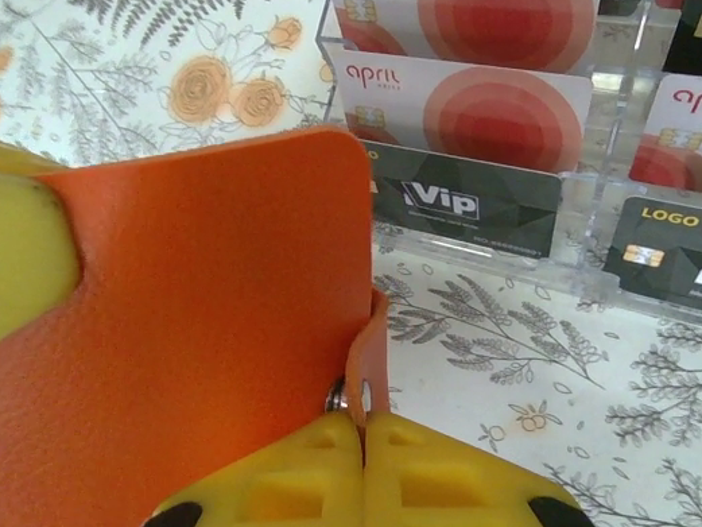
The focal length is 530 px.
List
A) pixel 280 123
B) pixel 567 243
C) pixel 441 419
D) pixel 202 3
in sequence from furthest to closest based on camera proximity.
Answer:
pixel 202 3
pixel 280 123
pixel 441 419
pixel 567 243

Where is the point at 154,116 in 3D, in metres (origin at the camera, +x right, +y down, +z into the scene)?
(-0.112, -0.084, 0.297)

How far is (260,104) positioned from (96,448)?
0.219m

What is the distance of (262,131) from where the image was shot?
0.883 ft

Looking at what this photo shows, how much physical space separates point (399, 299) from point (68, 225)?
0.173m

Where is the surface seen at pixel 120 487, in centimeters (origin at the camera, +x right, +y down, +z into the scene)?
(-3.8, 3.7, 8.8)

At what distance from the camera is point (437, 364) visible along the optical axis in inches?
8.65

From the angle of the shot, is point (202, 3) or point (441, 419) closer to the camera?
point (441, 419)

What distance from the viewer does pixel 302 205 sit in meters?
0.078

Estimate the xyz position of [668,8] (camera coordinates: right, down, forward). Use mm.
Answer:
(86, -69, 137)

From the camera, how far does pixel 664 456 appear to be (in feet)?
0.611

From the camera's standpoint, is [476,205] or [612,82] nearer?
[612,82]

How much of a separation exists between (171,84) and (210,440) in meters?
0.258

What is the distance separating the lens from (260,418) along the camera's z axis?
0.090 meters

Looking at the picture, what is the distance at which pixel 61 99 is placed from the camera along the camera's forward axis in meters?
0.327

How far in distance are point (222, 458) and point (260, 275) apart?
0.035 meters

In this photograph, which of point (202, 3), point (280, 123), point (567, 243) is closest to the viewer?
point (567, 243)

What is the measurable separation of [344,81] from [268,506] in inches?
5.86

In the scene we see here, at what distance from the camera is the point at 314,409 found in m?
0.094

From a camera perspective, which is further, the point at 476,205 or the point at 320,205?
the point at 476,205

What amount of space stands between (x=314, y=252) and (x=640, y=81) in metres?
0.118

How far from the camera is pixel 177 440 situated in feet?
0.286

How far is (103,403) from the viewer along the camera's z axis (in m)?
0.081
